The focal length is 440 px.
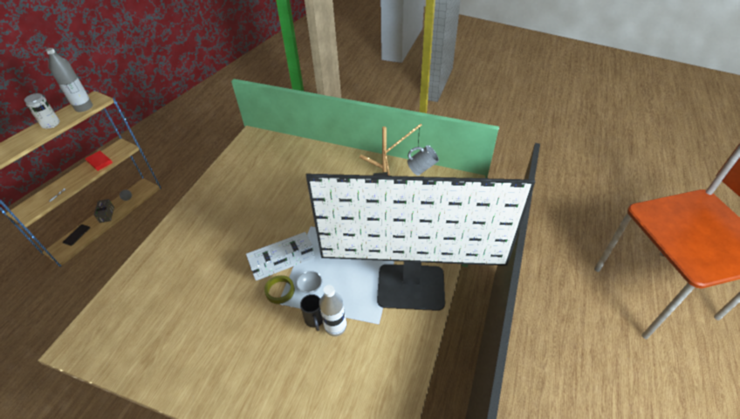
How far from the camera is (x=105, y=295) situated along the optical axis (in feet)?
4.90

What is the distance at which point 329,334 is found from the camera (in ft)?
4.49

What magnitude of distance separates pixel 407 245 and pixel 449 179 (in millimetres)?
288

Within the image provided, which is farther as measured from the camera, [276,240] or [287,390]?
[276,240]

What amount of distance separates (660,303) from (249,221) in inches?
76.76

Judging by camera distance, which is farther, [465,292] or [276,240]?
[465,292]

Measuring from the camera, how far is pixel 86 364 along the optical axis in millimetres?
1331

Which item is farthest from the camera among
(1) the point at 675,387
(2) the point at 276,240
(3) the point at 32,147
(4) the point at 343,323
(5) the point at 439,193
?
(3) the point at 32,147

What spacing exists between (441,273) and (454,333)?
0.68m

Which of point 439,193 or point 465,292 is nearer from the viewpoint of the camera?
point 439,193

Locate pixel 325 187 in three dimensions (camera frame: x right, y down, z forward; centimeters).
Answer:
(-11.5, -5.8, 115.4)

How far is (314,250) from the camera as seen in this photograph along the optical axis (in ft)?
5.23

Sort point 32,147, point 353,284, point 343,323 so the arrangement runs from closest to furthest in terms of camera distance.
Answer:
point 343,323 < point 353,284 < point 32,147

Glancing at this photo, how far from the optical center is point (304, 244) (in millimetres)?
1520

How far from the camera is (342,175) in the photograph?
44.17 inches

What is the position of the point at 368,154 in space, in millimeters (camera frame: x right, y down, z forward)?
(-6, -243, 1949)

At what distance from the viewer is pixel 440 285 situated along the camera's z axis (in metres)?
1.47

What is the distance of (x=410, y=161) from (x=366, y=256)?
0.49 meters

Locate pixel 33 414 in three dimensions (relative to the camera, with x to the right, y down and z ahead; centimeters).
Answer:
(-141.8, 86.2, 187.1)

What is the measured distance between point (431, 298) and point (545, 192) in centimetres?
154.3

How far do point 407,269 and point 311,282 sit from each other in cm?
33.2

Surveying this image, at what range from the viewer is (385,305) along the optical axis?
1421 mm

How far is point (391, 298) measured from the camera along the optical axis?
1.44 meters
